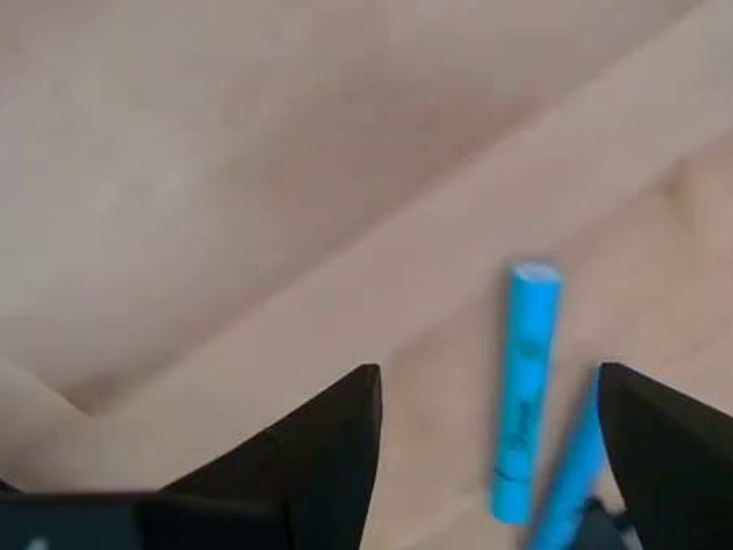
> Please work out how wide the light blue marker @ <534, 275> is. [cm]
1.7 cm
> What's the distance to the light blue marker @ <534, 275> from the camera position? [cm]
19.5 cm
